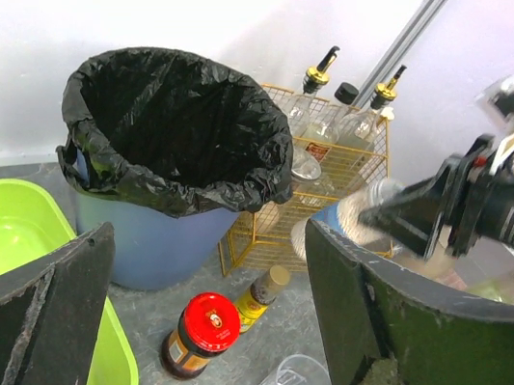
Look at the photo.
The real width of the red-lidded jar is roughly six centimetres.
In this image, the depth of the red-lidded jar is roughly forty-one centimetres.
